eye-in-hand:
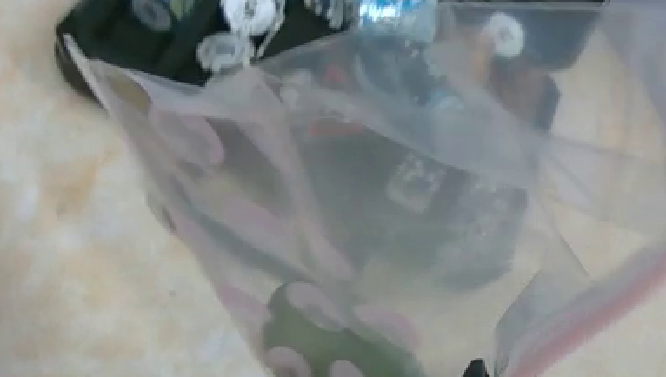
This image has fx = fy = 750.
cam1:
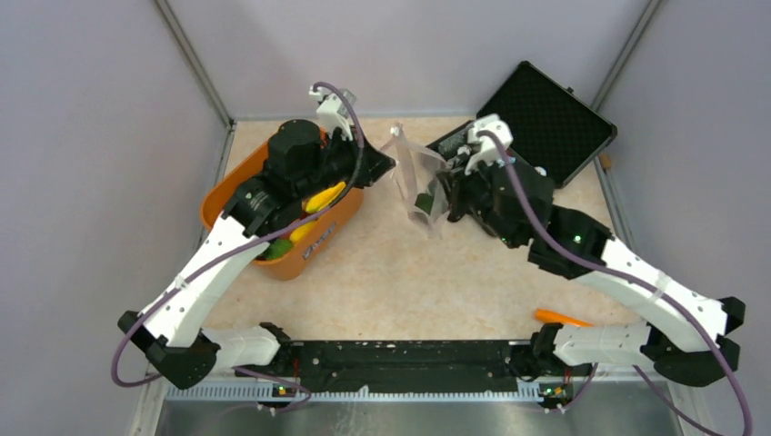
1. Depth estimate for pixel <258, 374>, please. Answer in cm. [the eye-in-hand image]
About 51.1cm
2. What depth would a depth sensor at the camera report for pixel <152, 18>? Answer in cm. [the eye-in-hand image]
About 55.3cm
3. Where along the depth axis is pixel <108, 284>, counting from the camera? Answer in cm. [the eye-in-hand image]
About 51.0cm
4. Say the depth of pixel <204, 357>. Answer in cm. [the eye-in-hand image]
About 50.6cm
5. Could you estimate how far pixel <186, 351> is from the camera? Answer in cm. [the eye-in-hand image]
About 50.5cm
